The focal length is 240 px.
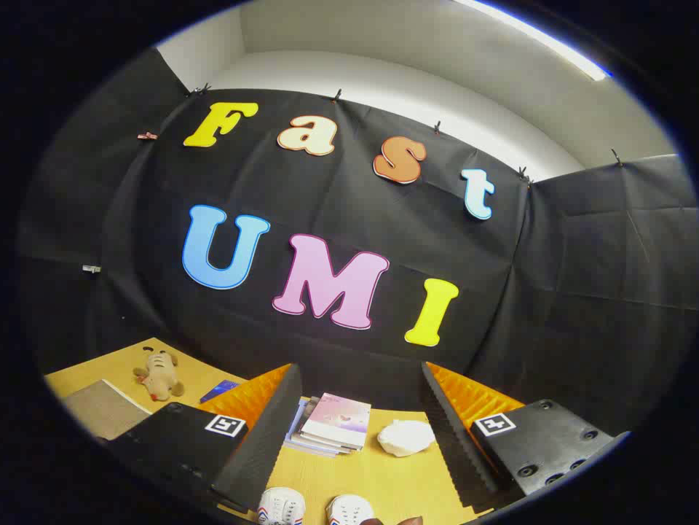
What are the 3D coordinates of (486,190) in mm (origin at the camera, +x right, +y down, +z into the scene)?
(634, -397, 948)

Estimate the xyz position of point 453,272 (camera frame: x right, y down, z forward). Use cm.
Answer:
(41.5, 4.2, 88.8)

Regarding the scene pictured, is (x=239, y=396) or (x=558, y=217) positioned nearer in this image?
(x=239, y=396)

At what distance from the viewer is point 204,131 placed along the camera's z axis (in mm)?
822

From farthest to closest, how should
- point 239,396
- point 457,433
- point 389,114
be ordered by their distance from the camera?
point 389,114, point 239,396, point 457,433

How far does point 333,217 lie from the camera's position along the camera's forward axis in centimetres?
84.6

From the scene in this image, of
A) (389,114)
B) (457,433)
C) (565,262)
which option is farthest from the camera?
(389,114)

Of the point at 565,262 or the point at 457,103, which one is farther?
the point at 457,103

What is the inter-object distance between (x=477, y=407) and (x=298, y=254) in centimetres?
79.7

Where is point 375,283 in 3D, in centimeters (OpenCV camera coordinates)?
(9.2, 8.5, 84.7)

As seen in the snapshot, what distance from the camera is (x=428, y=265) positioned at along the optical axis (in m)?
0.877

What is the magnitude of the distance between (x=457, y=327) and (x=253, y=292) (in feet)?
2.654

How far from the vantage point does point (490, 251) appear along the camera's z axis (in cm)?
92.4

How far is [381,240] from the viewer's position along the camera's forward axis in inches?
33.86

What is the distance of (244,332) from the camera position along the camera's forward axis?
79.6 centimetres

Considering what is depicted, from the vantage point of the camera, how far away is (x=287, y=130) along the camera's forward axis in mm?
857

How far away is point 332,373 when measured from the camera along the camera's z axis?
0.806m

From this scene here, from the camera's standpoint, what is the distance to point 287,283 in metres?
0.820

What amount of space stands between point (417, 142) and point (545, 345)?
3.839 feet

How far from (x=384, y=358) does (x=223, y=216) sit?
2.855ft

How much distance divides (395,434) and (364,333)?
43.6 centimetres

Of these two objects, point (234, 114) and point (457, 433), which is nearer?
point (457, 433)

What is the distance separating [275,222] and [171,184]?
0.600 m
